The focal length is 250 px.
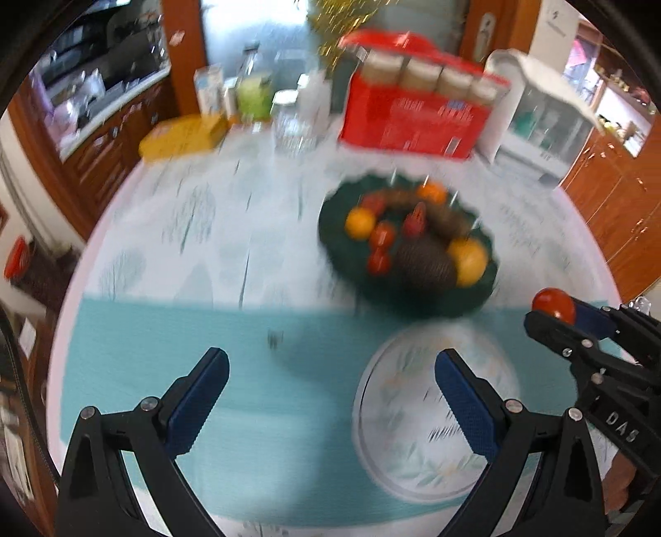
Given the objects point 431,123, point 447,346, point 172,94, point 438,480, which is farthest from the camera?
point 172,94

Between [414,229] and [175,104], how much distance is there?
2.133m

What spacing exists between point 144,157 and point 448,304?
24.57 inches

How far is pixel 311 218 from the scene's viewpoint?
0.331 m

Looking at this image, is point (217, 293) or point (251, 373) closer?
point (251, 373)

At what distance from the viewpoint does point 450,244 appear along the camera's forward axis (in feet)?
0.910

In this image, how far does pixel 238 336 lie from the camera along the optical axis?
24.6 centimetres

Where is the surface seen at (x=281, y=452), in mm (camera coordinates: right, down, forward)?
(-44, 159, 191)

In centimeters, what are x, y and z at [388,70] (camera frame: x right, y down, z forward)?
(9.0, -31.6, 27.8)

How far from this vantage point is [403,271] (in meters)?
0.261

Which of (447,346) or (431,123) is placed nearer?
(447,346)

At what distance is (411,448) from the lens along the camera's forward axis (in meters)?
0.197

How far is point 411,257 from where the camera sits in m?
0.251

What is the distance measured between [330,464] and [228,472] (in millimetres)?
98

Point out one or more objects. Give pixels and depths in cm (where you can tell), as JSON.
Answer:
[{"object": "white plate", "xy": [413, 462], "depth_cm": 18.9}, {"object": "teal table runner", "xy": [165, 371], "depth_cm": 21.7}, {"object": "glass", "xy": [291, 128]}, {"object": "tomato", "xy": [554, 305]}]

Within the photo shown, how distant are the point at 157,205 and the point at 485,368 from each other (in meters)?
0.522

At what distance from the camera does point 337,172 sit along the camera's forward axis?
389mm

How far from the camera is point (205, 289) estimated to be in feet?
0.884
